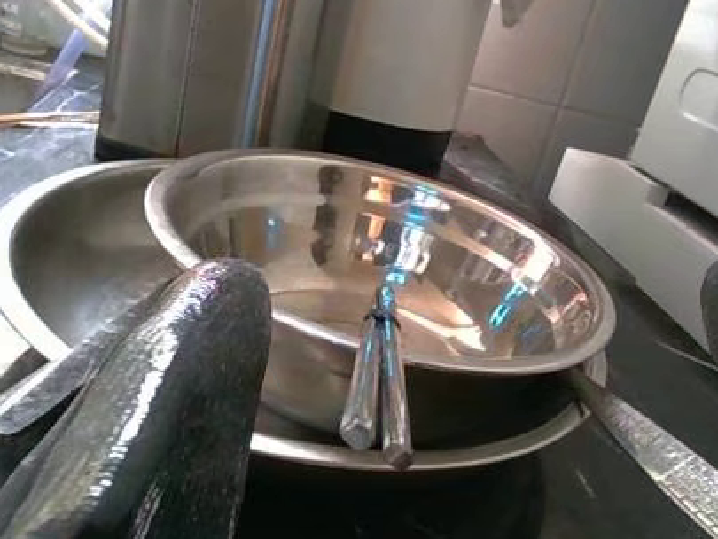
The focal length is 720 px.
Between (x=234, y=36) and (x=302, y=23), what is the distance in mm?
33

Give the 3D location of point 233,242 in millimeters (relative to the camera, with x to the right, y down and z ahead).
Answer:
(-43, -10, 242)

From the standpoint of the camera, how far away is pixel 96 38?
0.507 meters

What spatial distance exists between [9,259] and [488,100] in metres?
0.532

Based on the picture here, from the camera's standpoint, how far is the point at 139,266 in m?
0.256

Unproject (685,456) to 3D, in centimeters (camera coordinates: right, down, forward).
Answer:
(7.2, 4.1, 15.1)

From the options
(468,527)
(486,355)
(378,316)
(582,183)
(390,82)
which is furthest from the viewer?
(582,183)

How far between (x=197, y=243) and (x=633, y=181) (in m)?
0.363

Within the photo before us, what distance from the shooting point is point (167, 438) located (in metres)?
0.063

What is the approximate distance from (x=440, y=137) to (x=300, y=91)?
178 mm

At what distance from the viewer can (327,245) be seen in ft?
0.868

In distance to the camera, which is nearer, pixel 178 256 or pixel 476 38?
pixel 178 256

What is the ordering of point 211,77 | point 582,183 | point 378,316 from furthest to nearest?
point 582,183
point 211,77
point 378,316

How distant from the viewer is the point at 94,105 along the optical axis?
0.462 metres

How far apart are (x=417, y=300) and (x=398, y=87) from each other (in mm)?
250

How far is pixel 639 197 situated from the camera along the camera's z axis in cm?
47.4

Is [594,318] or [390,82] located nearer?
[594,318]

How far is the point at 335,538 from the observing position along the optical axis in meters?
0.180

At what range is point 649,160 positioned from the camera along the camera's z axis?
475 mm

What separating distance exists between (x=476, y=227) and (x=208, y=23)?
0.176 metres

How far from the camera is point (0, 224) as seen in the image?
207 millimetres

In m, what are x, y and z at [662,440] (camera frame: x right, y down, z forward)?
(0.070, 0.040, 0.158)
